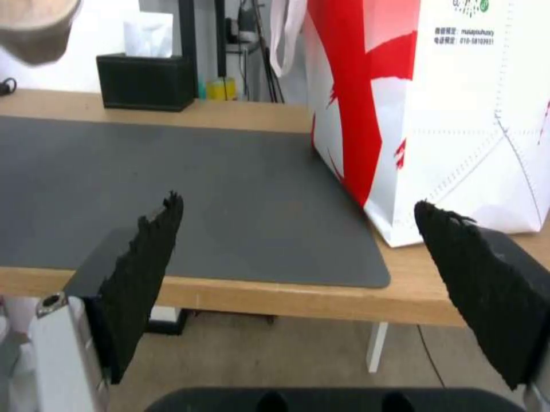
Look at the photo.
Given 80 cm, is the spot at pixel 309,353 nearer the camera than that? (Y/N)

N

Please identify which of the spot at pixel 384,209 and the spot at pixel 11,136 is nearest the camera.

spot at pixel 384,209

Depth to the spot at pixel 206,332, please. Report lengths in cm. Round it. Leave out the unit.

128

depth of the spot at pixel 17,161
Report lengths in cm. Round it. Leave out the unit.

44

Can you tell me which is farther away, the spot at pixel 264,347 or the spot at pixel 124,85?

spot at pixel 264,347

The spot at pixel 11,136 from the spot at pixel 124,85, distance? Report lengths in cm. Round it. Leave out the unit.

25

